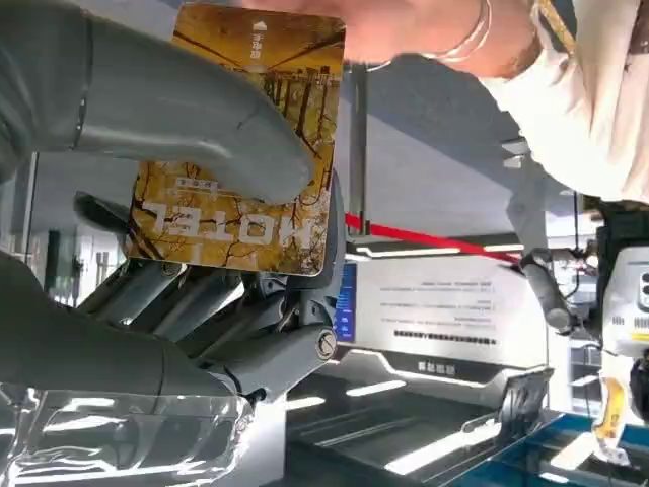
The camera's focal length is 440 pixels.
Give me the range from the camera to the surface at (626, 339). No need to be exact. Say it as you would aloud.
one hundred fifty-four centimetres
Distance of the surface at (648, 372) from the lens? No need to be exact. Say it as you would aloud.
one hundred fifty-eight centimetres
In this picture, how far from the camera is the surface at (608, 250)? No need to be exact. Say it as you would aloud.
one hundred sixty-three centimetres
